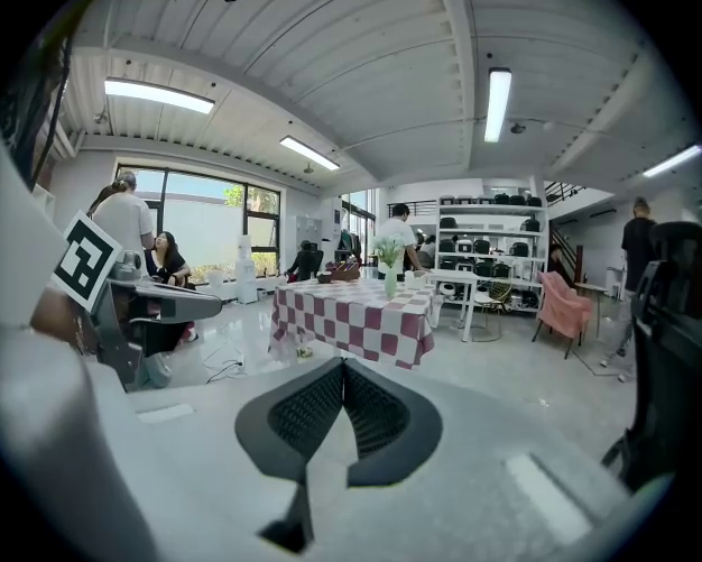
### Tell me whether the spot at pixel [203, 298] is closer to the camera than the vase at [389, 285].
Yes.

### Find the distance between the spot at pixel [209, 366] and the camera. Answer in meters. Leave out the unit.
1.15

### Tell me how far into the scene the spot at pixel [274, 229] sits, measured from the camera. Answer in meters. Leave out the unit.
3.86

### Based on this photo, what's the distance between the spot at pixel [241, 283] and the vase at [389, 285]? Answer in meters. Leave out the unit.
3.00

